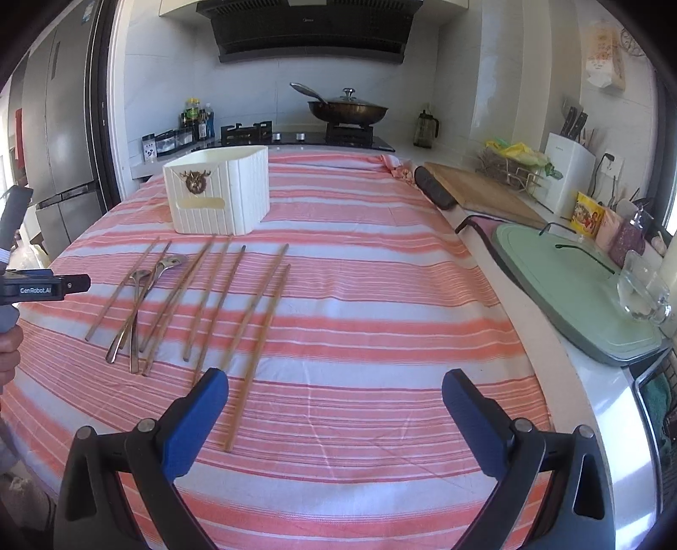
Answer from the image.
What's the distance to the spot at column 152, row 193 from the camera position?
57.2 centimetres
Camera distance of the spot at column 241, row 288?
29.1 centimetres
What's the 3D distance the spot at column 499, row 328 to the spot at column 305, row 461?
23.9 centimetres
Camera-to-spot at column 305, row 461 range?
15.3 centimetres
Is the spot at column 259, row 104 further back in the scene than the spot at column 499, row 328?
Yes
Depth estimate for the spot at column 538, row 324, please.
20.6 centimetres
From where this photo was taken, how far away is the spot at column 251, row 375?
20.5 centimetres
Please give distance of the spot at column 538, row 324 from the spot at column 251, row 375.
28.2 centimetres
